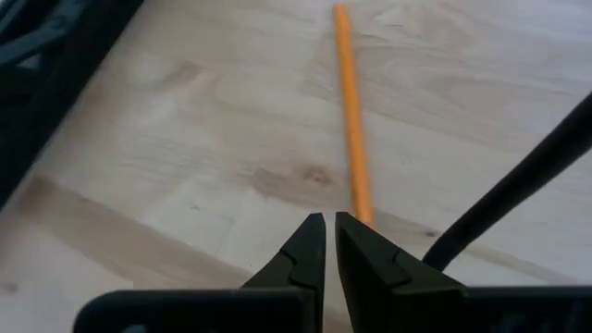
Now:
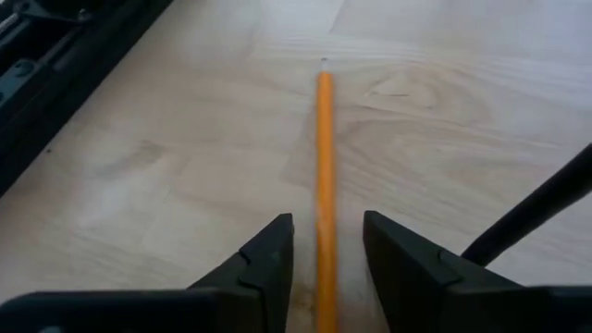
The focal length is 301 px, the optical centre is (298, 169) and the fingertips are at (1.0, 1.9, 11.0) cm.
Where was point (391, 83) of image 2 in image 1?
[389, 15]
